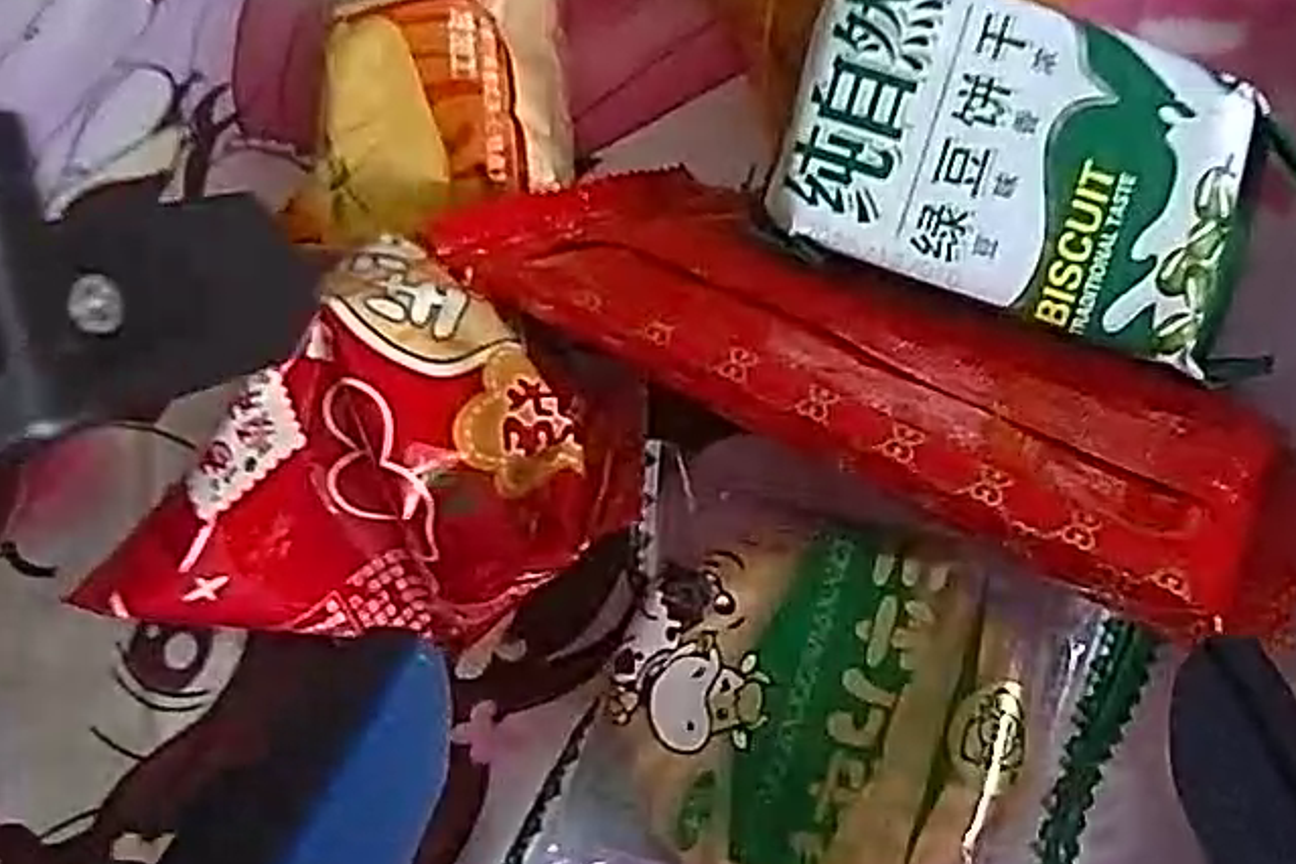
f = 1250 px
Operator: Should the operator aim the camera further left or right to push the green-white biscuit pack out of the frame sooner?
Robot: left
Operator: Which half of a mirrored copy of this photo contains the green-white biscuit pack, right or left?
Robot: left
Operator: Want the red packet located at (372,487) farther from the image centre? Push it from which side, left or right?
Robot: right
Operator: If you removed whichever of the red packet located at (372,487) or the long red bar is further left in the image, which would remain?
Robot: the long red bar
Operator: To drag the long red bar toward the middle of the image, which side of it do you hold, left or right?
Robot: left
